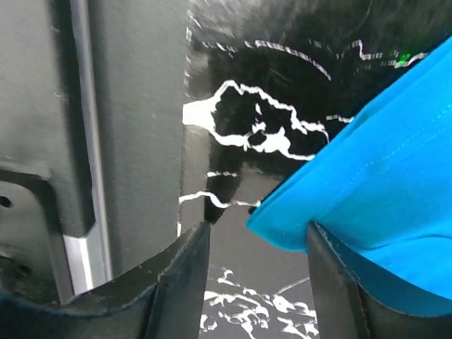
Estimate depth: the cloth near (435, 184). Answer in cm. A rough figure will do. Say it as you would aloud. Thirteen centimetres.
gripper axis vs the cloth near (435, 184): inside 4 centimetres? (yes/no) No.
